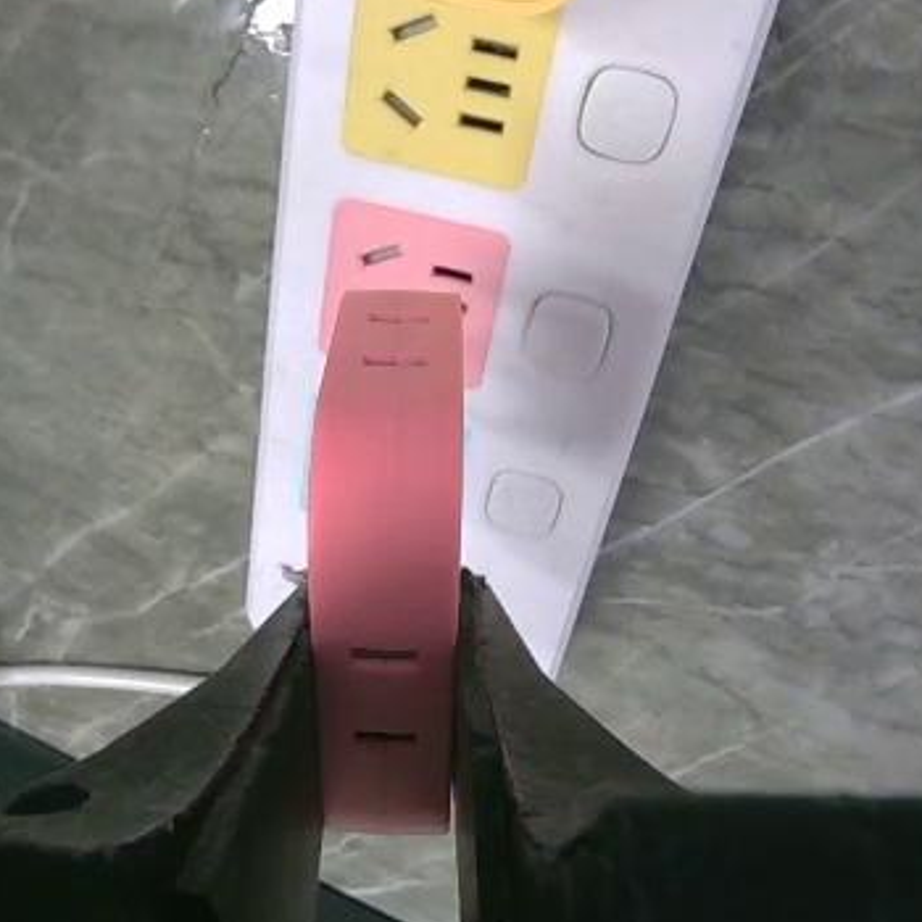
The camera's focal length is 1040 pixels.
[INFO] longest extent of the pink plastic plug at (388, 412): 7.1 cm
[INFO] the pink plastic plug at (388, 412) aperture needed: 1.7 cm
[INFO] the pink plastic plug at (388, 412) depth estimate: 11.6 cm
